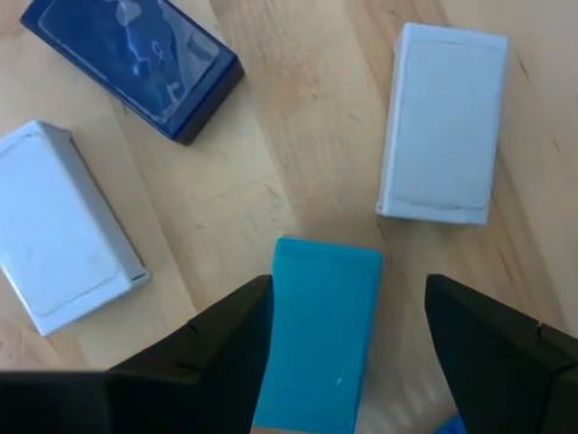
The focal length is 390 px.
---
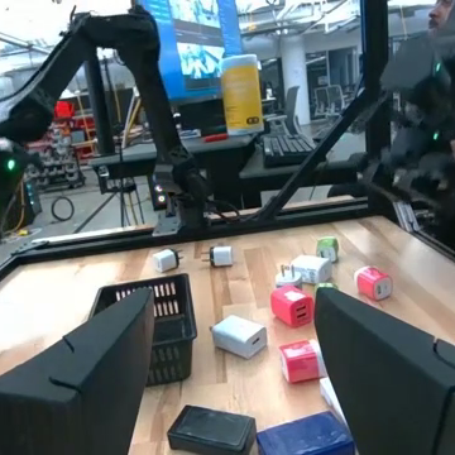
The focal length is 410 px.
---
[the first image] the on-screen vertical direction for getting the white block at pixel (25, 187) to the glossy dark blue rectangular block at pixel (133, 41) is up
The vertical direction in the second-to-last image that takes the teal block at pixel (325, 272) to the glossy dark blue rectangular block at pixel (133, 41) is up.
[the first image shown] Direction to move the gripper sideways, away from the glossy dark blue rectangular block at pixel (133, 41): right.
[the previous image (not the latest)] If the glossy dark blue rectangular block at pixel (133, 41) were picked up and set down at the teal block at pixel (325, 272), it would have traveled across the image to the right.
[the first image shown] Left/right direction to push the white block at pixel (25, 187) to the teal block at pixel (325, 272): right.
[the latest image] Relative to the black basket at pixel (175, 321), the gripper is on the right.
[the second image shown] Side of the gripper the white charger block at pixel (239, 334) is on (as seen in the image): right
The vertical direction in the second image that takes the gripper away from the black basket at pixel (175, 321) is up.
